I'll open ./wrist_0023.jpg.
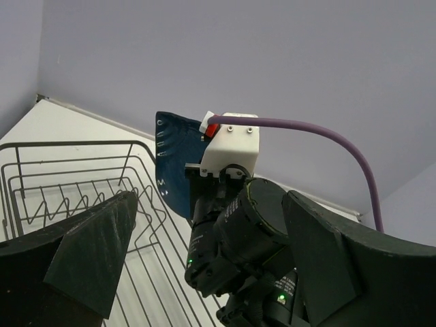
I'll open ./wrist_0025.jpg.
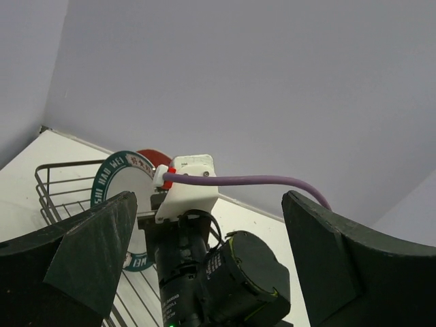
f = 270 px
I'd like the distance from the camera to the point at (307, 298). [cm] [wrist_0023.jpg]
11 centimetres

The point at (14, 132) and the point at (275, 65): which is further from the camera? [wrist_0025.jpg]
The point at (275, 65)

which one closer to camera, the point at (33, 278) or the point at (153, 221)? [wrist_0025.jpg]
The point at (33, 278)

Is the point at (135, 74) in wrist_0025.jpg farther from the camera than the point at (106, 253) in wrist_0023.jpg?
Yes

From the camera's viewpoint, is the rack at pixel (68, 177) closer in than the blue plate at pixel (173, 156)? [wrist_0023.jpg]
No

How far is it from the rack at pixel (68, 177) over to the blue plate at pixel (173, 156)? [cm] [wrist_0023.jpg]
24 centimetres

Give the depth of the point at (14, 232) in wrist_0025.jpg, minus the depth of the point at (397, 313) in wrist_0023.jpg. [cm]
38 centimetres

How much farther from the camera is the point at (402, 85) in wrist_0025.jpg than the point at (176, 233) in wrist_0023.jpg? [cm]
18 centimetres

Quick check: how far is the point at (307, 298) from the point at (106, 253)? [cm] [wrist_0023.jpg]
9 centimetres

